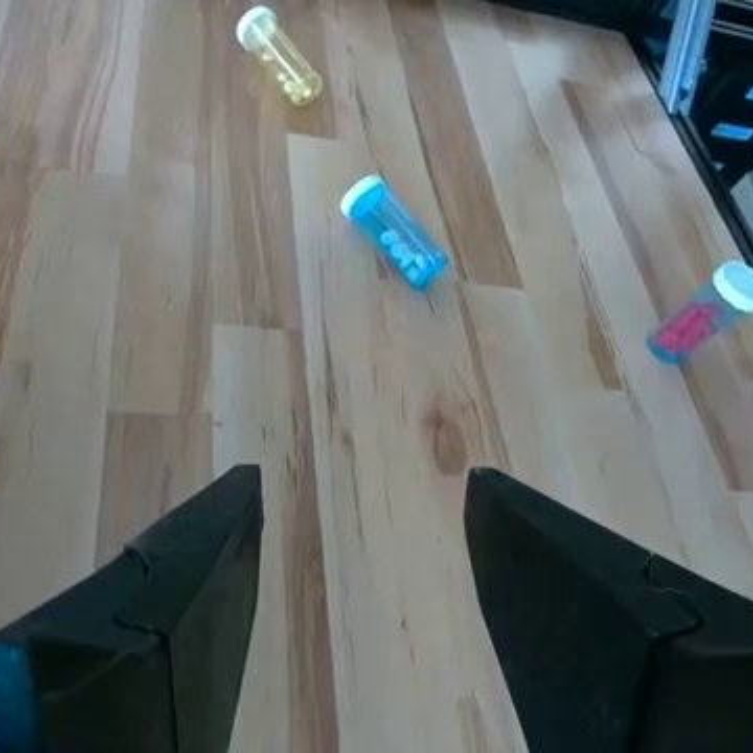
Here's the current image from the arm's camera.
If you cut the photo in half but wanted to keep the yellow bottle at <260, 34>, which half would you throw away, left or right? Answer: right
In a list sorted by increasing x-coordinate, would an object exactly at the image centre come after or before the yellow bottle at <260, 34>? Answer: after
